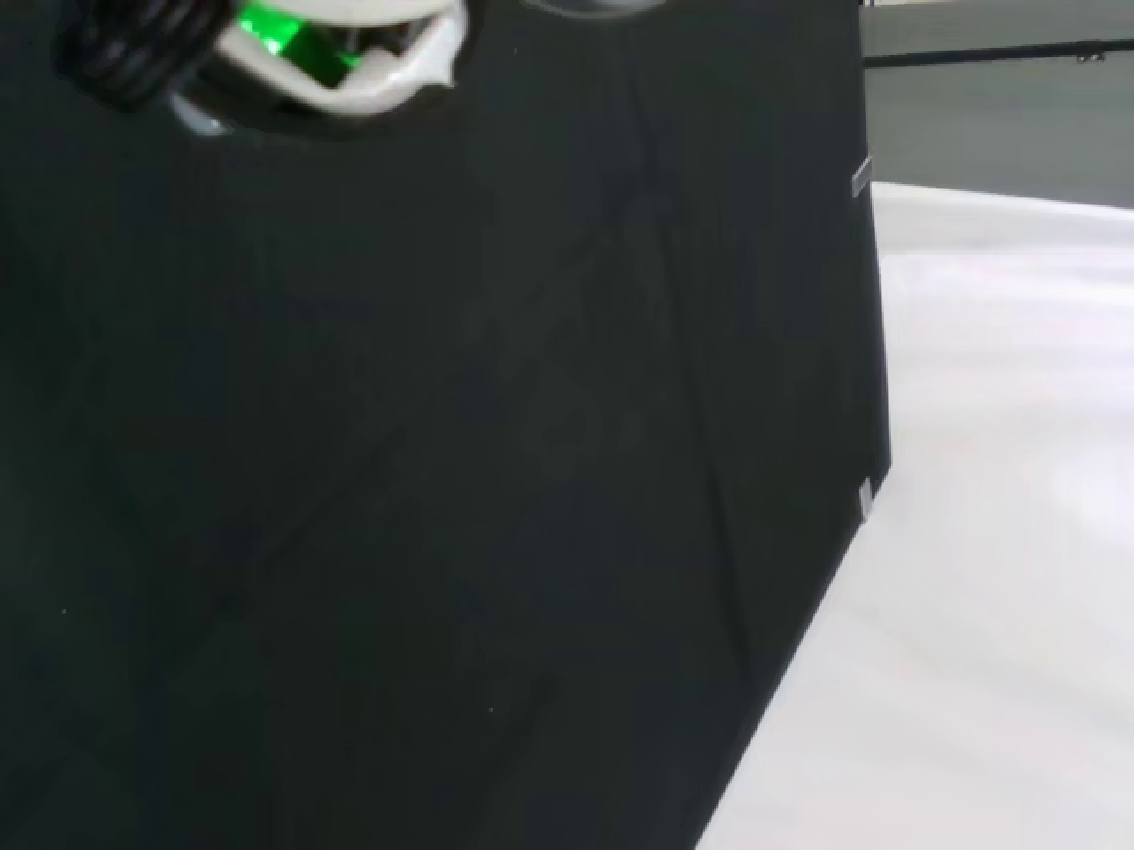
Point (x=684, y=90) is zero centimetres above the work surface.
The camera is thirty-two centimetres above the work surface.
